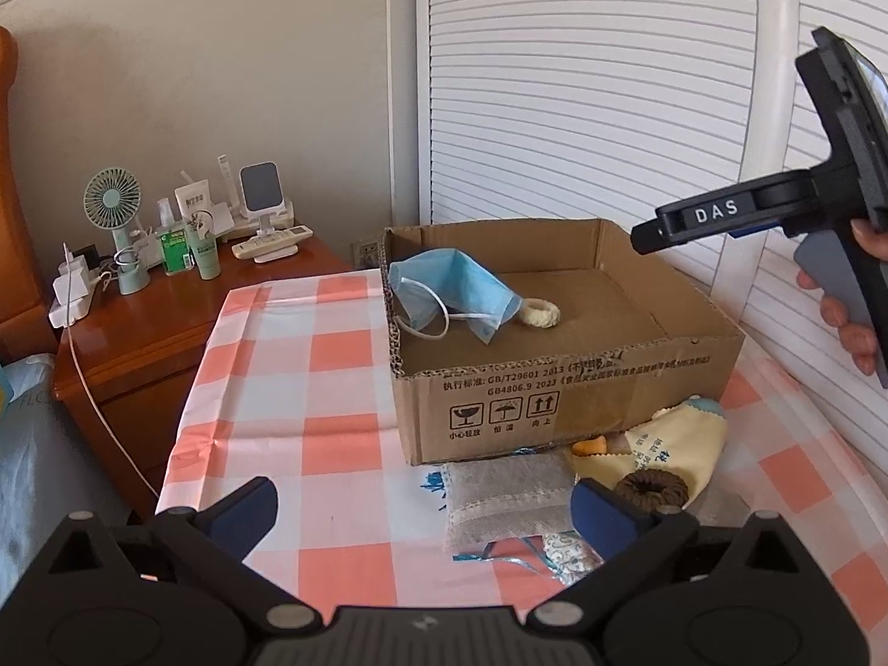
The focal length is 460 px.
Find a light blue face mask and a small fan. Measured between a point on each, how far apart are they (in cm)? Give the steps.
Light blue face mask: at (428, 289), depth ≈ 33.7 cm
Small fan: at (111, 201), depth ≈ 56.2 cm
Offset across the image ≈ 54.4 cm
Depth offset = 56.2 − 33.7 = 22.5 cm
Distance = √(offset across the image² + depth offset²) = √(54.4² + 22.5²) = 58.9 cm
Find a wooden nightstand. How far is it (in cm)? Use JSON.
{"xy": [139, 345], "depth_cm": 51.8}
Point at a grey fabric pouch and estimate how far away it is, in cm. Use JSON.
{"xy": [519, 494], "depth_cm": 25.5}
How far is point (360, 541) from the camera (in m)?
0.26
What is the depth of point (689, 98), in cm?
42.6
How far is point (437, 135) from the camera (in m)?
0.91
